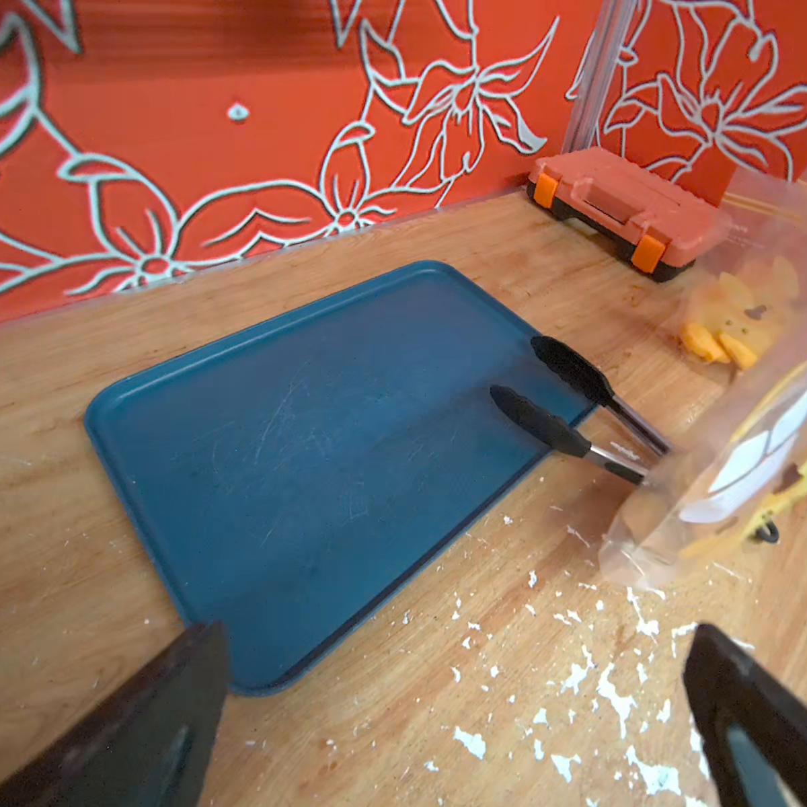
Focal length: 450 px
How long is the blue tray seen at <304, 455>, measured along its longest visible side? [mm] about 386 mm
